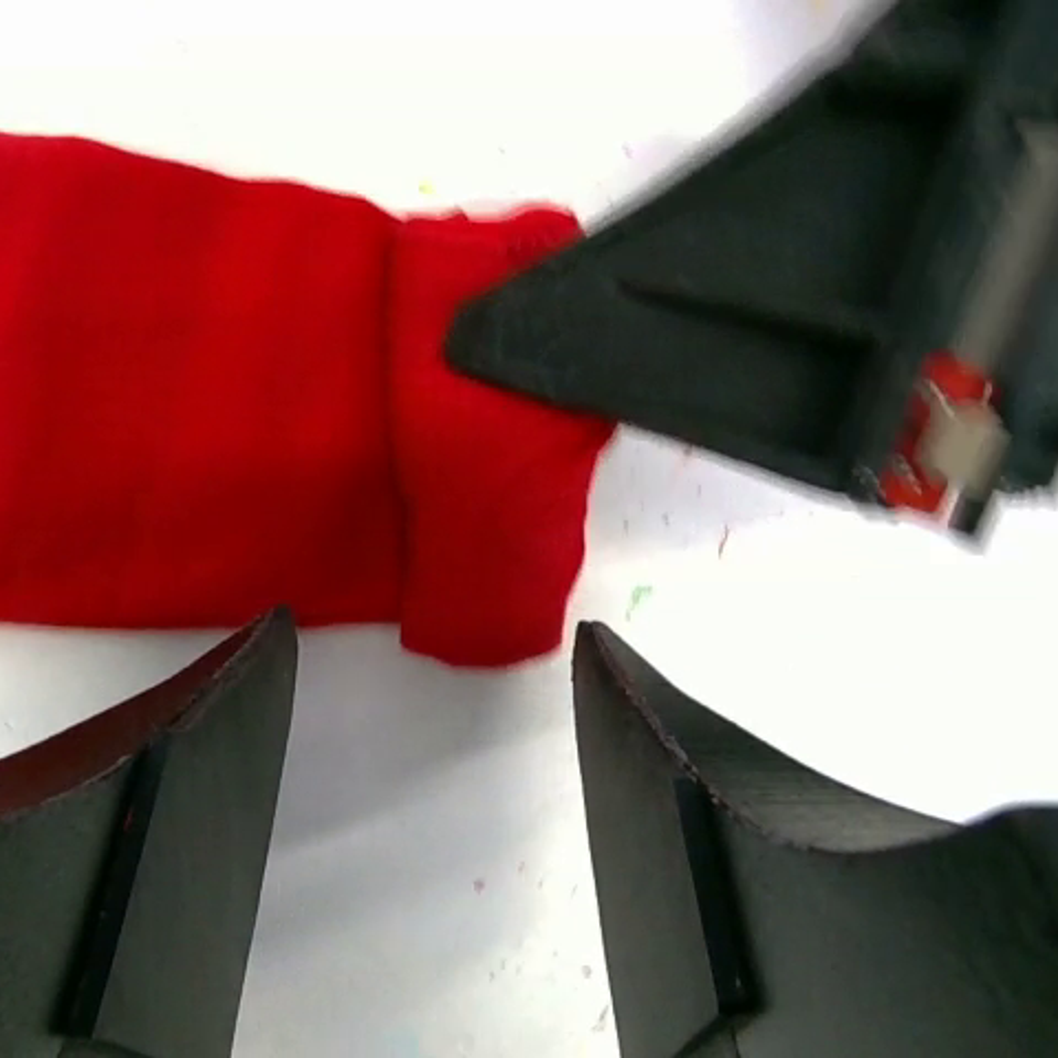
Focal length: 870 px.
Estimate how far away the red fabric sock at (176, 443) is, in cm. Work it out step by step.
True span ≈ 8.2 cm
Edges: (160, 626), (200, 171)
Apparent span = √((200 − 160)² + (626 − 171)²) = 457 px
Distance = focal length × true span / apparent span = 870 × 8.2 / 457 = 15.6 cm
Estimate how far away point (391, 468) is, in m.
0.169
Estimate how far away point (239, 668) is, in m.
0.115
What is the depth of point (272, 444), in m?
0.157
